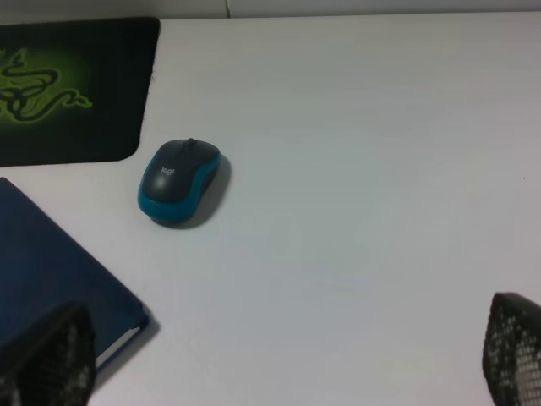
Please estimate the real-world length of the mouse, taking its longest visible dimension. 0.083 metres.
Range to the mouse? 0.431 metres.
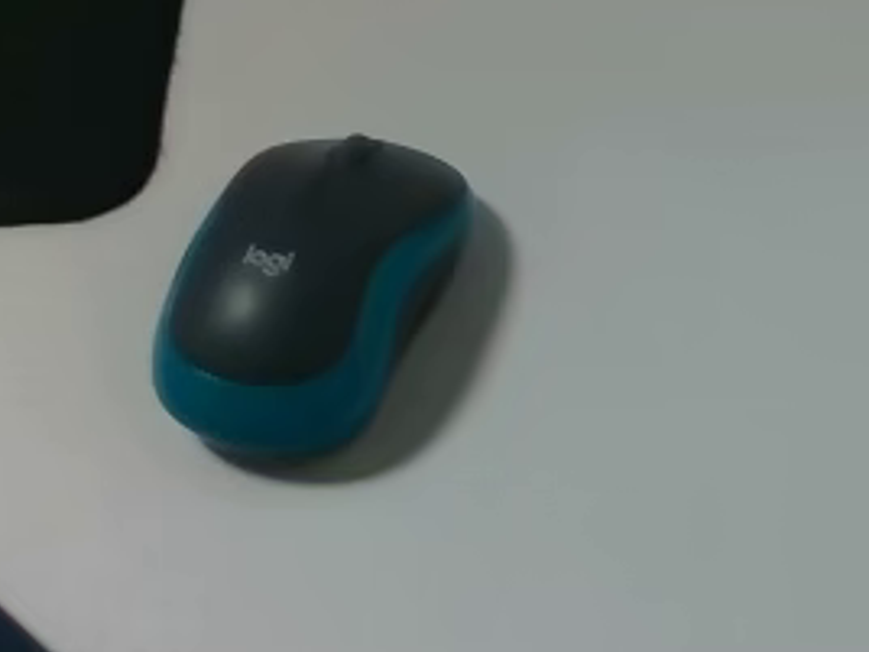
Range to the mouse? 0.431 metres.
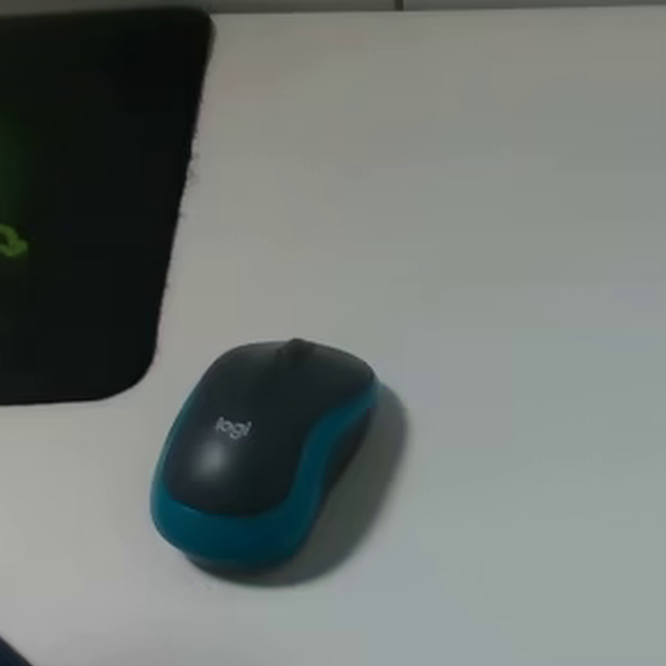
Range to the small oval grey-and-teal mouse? 0.430 metres.
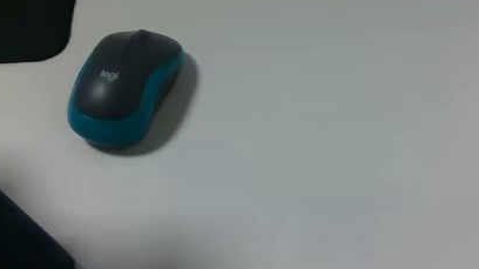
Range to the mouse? 0.430 metres.
